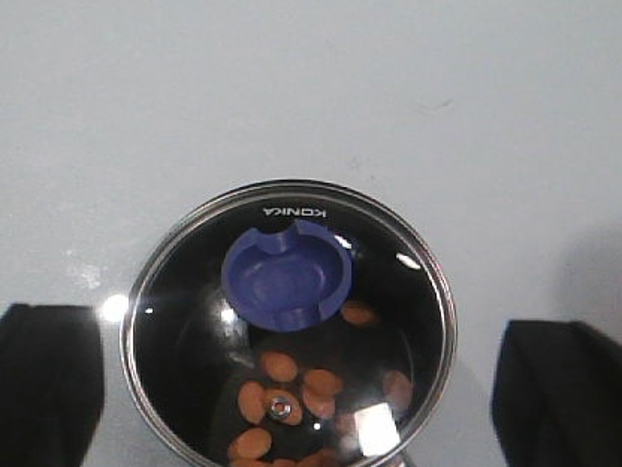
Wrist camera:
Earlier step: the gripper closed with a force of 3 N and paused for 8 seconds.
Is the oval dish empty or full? It looks empty
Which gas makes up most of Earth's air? Nitrogen
depth from camera for the point at pixel (295, 403) 44 centimeters
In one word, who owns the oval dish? Unknown
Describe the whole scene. A round, shiny black item with a metal rim and the word KONKA on it sits on a pale surface. A bluish-purple oval dish with nothing visible in it and several orange-brown, nut-like pieces appear within the rim. Dark gripper fingers show at the left and right edges.
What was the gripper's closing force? The gripper closed with a force of 3 N.
